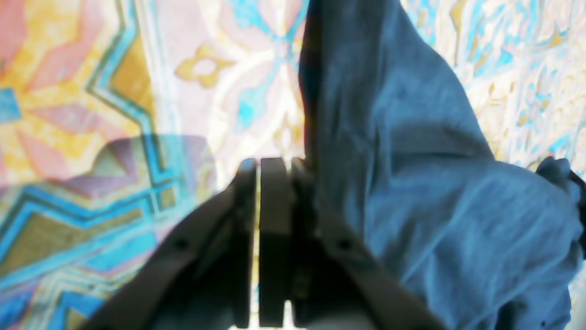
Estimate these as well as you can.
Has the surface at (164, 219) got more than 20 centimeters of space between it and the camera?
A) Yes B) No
B

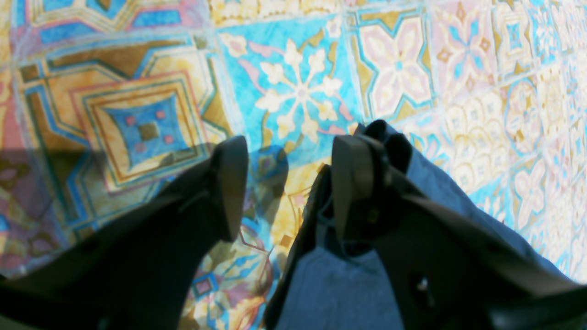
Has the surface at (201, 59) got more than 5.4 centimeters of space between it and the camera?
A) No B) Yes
B

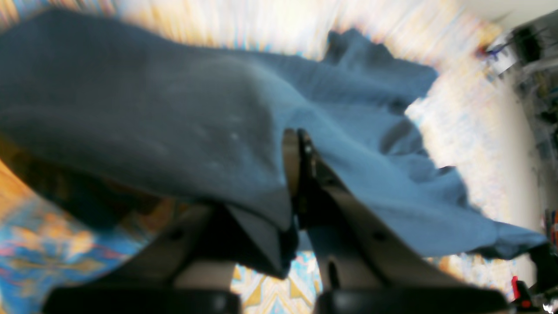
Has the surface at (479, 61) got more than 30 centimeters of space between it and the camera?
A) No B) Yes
B

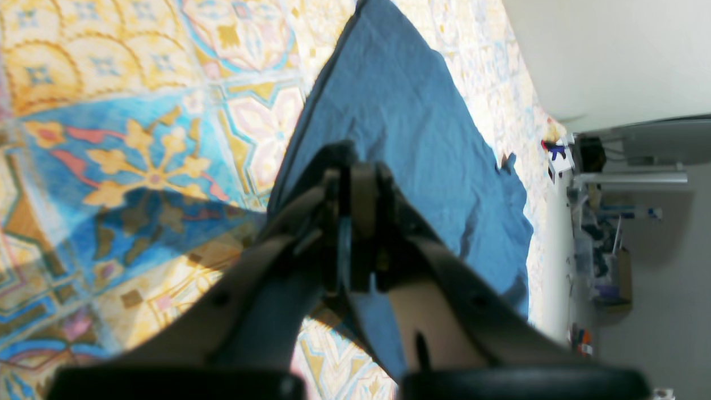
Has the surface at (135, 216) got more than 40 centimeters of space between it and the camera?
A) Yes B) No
B

